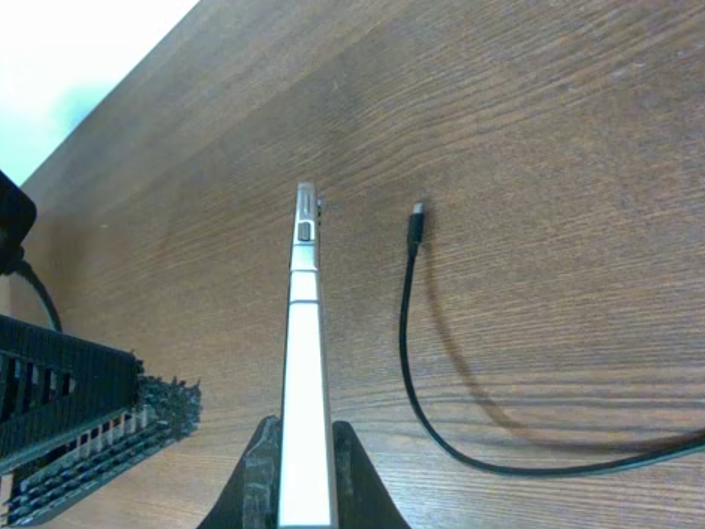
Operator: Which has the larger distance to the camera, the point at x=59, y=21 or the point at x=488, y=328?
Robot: The more distant is the point at x=59, y=21.
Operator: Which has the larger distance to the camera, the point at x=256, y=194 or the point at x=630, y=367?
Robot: The more distant is the point at x=256, y=194.
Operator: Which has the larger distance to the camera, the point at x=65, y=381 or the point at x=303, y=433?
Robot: The more distant is the point at x=65, y=381.
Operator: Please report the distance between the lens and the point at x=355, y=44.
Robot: Maybe 34.2cm.
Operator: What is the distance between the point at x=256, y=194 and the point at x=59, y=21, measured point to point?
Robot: Straight line: 28.1cm.
